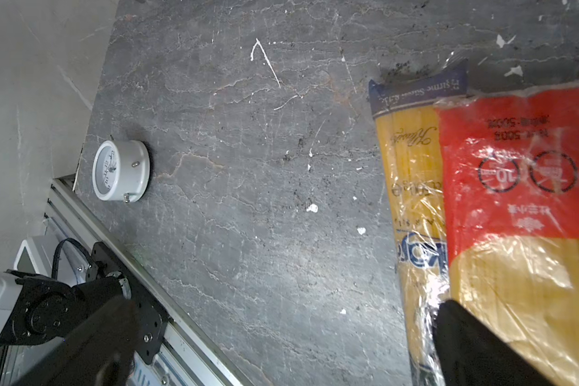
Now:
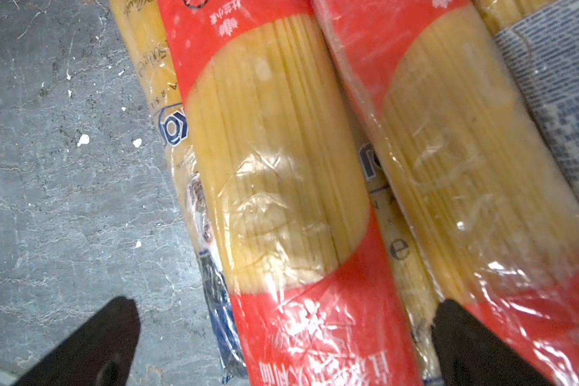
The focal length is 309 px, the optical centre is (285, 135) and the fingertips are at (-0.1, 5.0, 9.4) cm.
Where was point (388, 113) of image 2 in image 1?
out of view
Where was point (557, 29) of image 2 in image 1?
out of view
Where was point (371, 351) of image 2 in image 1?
out of view
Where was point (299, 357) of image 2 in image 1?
out of view
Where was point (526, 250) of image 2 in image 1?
out of view
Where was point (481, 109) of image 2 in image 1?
out of view
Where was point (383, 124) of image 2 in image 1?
out of view
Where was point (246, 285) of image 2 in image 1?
out of view
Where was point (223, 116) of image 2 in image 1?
[497, 289]
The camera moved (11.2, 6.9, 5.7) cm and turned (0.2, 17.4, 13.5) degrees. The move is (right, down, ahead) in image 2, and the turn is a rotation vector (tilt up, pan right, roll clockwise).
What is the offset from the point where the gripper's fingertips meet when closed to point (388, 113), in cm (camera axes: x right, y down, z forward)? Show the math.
Match in image 1: out of view, so can't triangulate
Estimated depth ~ 13.6 cm
Right of the camera = (x - centre x) * depth / focal length = (388 - 285) * 13.6 / 309 = 4.5 cm
Down from the camera = (y - centre y) * depth / focal length = (113 - 135) * 13.6 / 309 = -1.0 cm
Offset = (right, down, depth) - fingertips = (4.5, -1.0, 13.6) - (-0.1, 5.0, 9.4) = (4.6, -6.0, 4.2) cm
Between the fingers? no
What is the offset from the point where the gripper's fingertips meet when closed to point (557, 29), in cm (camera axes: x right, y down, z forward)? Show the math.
Match in image 1: out of view, so can't triangulate
Estimated depth ~ 13.5 cm
Right of the camera ~ 11.9 cm
Down from the camera ~ -4.4 cm
Offset = (right, down, depth) - fingertips = (11.9, -4.4, 13.5) - (-0.1, 5.0, 9.4) = (12.0, -9.4, 4.1) cm
Between the fingers? no
